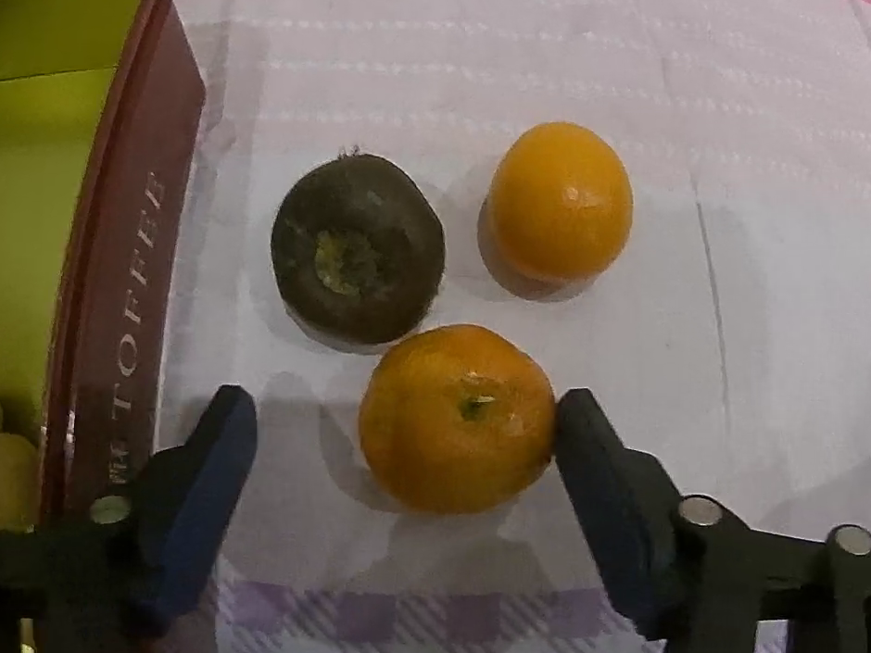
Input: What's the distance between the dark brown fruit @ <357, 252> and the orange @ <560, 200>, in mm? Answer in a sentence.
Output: A string stretched from the dark brown fruit @ <357, 252> to the orange @ <560, 200> would measure 45 mm.
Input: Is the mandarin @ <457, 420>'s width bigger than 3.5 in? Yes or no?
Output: No.
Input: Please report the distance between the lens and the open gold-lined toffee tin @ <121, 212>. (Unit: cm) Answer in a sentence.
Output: The depth of the open gold-lined toffee tin @ <121, 212> is 11.2 cm.
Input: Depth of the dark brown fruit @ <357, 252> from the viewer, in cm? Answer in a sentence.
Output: Along the camera's viewing axis, the dark brown fruit @ <357, 252> is 12.0 cm out.
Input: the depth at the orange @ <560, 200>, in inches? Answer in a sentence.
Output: From where the picture was taken, the orange @ <560, 200> is about 4.8 in away.
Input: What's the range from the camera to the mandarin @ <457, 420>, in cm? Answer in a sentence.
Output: The mandarin @ <457, 420> appears at a camera distance of 10.1 cm.
